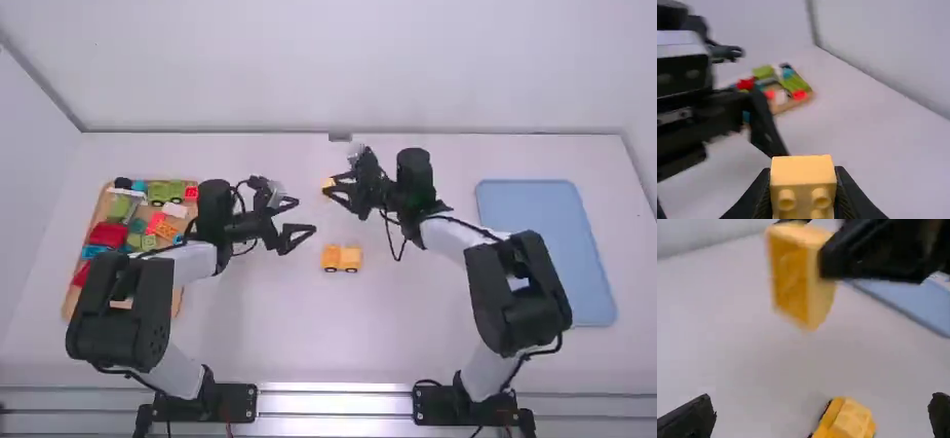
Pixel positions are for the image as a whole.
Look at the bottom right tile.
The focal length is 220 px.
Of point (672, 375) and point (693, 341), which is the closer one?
point (672, 375)

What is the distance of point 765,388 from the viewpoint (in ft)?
0.899

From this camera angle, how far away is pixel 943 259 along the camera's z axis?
12.7 cm

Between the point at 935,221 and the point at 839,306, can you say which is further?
the point at 839,306

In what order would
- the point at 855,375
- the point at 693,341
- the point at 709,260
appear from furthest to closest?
the point at 709,260 → the point at 855,375 → the point at 693,341

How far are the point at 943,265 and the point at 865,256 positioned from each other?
69 mm

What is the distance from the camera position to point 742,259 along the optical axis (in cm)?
47.3

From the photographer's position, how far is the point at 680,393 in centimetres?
24.4

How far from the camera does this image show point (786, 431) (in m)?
0.244

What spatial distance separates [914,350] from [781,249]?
39.1 centimetres

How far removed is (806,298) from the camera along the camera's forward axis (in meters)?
0.099

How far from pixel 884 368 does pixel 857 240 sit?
11.76 inches

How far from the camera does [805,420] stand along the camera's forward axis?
0.257 meters

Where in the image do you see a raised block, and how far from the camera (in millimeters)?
[853,419], 229 millimeters

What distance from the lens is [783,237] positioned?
3.80 inches

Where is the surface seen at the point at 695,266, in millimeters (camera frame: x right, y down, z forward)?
(-193, -110, 411)

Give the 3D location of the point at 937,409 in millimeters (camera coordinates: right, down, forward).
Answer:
(54, 33, 85)

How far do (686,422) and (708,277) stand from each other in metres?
0.364
